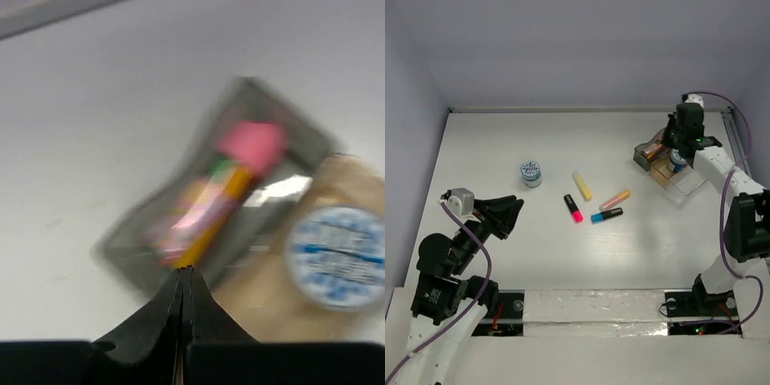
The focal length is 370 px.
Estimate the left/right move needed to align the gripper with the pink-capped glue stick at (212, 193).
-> Right by 1.5 cm.
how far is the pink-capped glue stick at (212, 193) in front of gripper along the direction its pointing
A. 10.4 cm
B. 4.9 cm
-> A
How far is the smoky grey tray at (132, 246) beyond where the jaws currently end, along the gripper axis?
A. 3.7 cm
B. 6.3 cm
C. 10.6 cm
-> C
